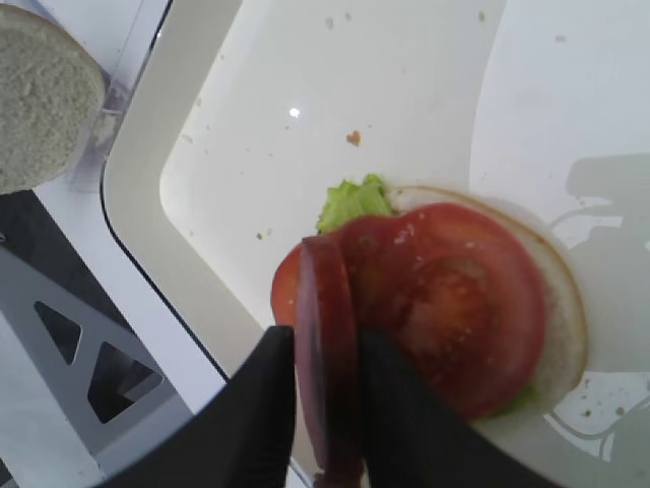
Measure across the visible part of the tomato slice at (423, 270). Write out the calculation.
Real size ≈ 6.5 cm
Opposite edges: (362, 218), (534, 366)
Size in the image = √((534 - 362)² + (366 - 218)²) = 227 px
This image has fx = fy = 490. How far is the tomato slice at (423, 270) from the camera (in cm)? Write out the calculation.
Distance from the camera = focal length · real size / size in the image = 490 · 6.5 / 227 = 14.0 cm
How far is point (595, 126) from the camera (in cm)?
13.8
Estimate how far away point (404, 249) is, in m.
0.144
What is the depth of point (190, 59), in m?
0.207
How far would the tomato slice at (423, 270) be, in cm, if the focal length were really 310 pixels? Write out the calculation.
Distance from the camera = focal length · real size / size in the image = 310 · 6.5 / 227 = 8.9 cm
